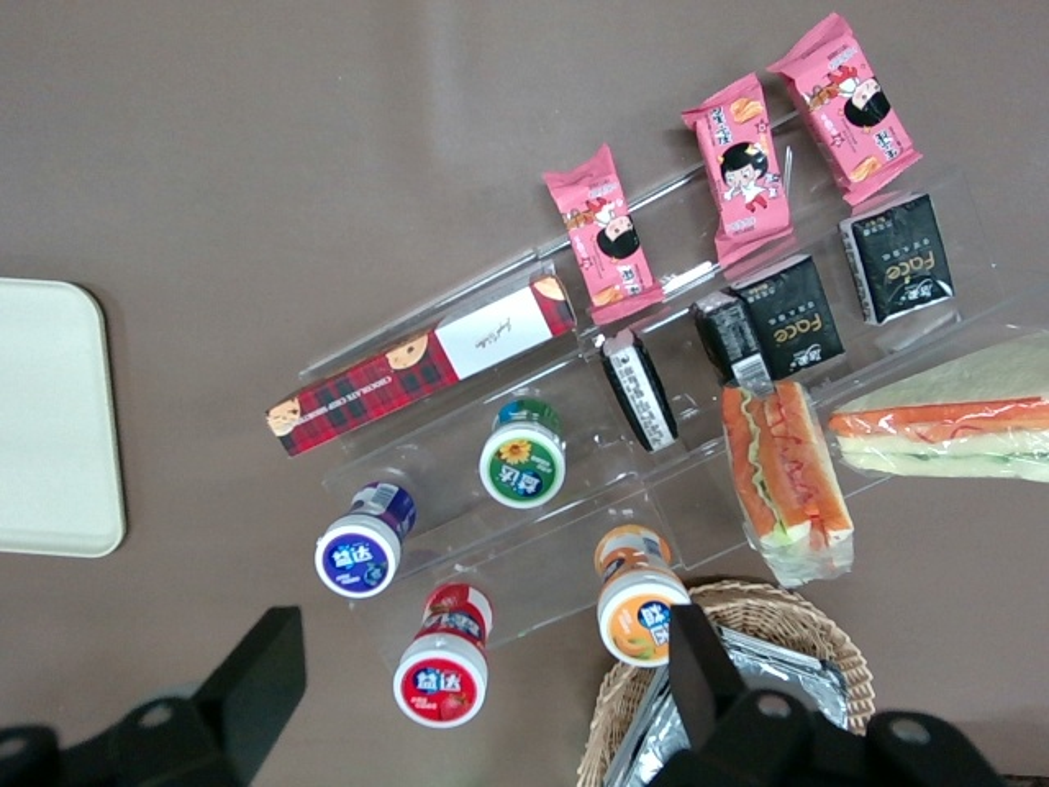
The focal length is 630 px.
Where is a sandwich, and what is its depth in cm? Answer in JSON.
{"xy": [784, 476], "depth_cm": 34.1}
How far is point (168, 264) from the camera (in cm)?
55.3
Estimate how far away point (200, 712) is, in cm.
10.4
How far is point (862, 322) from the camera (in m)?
0.46
